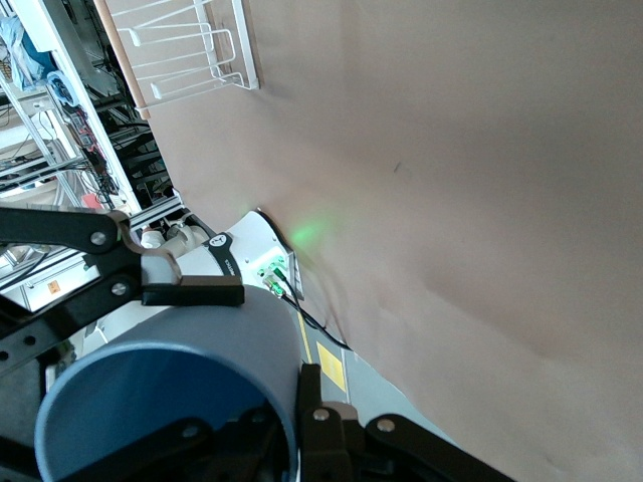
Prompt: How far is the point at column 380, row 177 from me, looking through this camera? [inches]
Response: approximately 21.0 in

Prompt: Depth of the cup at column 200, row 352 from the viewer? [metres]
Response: approximately 0.111 m

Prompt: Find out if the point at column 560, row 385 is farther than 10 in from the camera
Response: yes

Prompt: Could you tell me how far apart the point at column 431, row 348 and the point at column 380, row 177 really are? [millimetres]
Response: approximately 305 mm

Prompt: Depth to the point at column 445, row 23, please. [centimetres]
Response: approximately 35.5 cm

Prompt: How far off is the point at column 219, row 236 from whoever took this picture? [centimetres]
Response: approximately 86.8 cm

